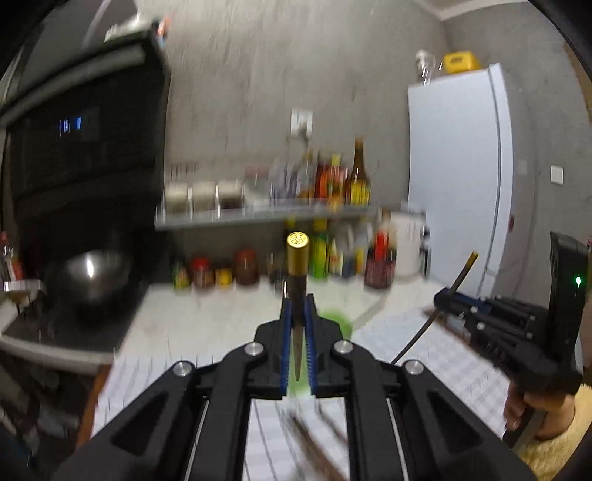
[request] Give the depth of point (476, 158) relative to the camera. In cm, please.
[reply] 60.7
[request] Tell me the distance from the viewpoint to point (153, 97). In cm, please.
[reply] 53.0
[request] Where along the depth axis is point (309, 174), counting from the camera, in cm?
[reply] 79.5
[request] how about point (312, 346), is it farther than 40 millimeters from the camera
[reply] Yes.
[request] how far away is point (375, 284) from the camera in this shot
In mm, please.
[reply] 799
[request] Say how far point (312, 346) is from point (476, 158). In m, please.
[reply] 0.937
